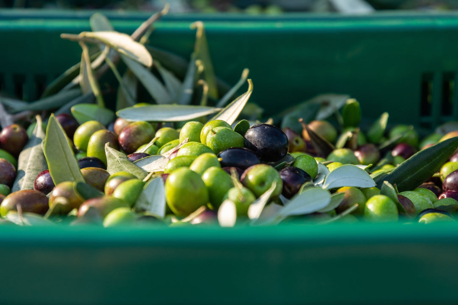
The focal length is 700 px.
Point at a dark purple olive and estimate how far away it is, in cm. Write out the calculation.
Location: (238, 157)
Edges: (217, 156), (260, 160)
Span in the image = sqrt((260 - 217)^2 + (160 - 156)^2) = 43 px
Physical span ≈ 1.8 cm
Distance from the camera = focal length * physical span / span in the image = 700 * 1.8 / 43 = 29.3 cm
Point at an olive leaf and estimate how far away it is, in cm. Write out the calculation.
Location: (165, 113)
Edges: (117, 114), (219, 110)
Span in the image = sqrt((219 - 117)^2 + (114 - 110)^2) = 102 px
Physical span ≈ 5.6 cm
Distance from the camera = focal length * physical span / span in the image = 700 * 5.6 / 102 = 38.4 cm
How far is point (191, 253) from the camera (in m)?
0.23
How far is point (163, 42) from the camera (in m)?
0.46
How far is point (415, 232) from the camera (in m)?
0.23
